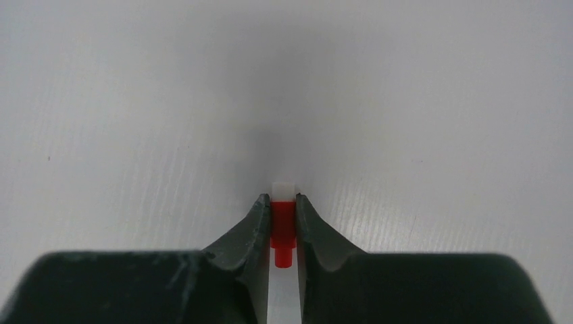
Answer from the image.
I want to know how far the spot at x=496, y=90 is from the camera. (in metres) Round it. Approx. 0.15m.
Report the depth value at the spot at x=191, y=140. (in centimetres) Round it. Approx. 16cm.
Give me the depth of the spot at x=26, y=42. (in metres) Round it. Approx. 0.15m.
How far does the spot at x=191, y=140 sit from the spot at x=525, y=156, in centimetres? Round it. Approx. 18cm.
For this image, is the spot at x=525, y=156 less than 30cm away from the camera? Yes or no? Yes.
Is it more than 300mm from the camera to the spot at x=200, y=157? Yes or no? No.
